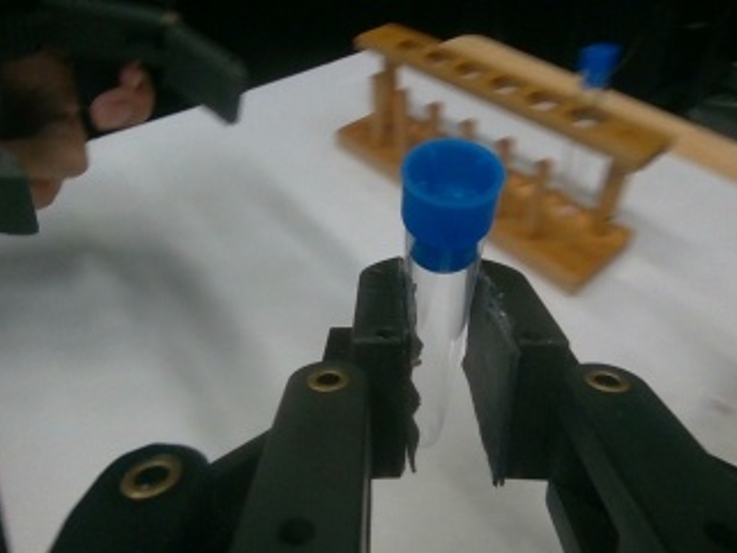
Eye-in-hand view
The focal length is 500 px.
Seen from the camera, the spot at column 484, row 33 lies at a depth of 60 in.
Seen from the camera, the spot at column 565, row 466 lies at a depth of 3 in.
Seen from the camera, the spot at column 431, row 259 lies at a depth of 3 in.
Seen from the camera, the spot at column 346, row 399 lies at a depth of 3 in.
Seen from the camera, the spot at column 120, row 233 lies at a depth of 14 in.
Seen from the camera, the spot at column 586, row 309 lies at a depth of 12 in.
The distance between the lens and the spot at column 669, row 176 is 15 in.
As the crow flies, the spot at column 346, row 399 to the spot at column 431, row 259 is 1 in.
